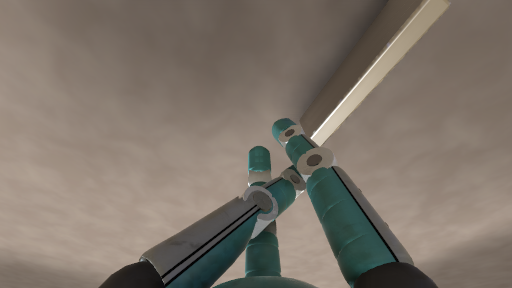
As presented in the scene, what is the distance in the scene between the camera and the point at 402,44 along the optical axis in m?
0.128

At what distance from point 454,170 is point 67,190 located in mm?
577

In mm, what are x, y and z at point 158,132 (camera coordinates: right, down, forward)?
(-120, -14, 225)

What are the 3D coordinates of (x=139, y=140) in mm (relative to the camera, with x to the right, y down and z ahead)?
(-148, -4, 232)

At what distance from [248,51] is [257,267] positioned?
170 mm

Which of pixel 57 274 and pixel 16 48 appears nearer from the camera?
pixel 16 48

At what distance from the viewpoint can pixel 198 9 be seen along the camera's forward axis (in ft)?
0.506

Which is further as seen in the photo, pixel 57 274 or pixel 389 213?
pixel 57 274

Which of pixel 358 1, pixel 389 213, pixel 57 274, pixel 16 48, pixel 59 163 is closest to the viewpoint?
pixel 358 1

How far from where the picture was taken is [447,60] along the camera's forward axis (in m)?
0.174

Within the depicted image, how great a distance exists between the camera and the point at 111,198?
0.299 meters

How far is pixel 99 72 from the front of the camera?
185mm

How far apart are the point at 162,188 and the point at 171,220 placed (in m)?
0.086

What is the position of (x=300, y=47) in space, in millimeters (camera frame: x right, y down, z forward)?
(41, -90, 170)

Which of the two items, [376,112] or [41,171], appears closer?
[376,112]

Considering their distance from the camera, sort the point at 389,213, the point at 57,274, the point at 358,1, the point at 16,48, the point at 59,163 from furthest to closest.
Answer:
the point at 57,274 → the point at 389,213 → the point at 59,163 → the point at 16,48 → the point at 358,1

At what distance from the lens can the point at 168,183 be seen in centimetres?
27.7

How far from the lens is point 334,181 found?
0.069 metres

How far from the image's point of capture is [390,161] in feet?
0.809

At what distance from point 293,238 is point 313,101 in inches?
11.33

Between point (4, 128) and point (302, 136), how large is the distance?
1.171 feet

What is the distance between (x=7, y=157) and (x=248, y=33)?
36.6 cm

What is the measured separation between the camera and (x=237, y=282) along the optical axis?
0.107ft
